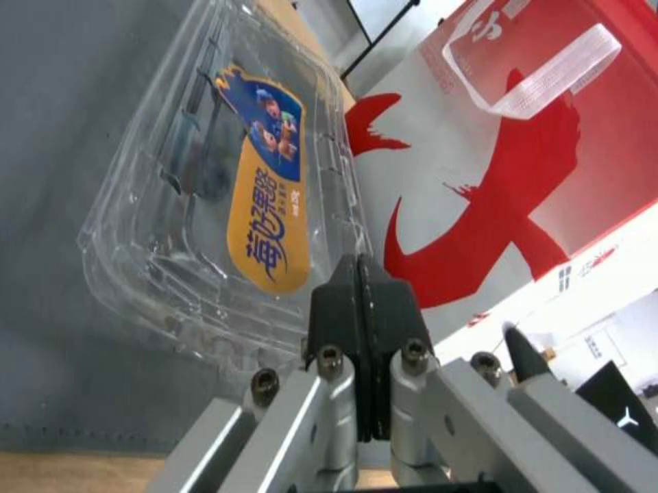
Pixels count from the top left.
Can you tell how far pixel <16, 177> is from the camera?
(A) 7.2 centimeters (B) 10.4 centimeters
(B) 10.4 centimeters
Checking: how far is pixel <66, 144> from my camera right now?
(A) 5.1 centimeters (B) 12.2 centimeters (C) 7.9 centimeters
(B) 12.2 centimeters
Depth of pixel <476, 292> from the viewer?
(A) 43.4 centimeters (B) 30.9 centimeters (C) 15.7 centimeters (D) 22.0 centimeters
(B) 30.9 centimeters
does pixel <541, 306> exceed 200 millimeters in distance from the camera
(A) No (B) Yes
(B) Yes
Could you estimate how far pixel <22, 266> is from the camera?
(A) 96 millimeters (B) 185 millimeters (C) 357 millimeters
(A) 96 millimeters
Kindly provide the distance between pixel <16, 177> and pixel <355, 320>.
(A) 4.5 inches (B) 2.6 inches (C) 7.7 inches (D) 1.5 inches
(A) 4.5 inches
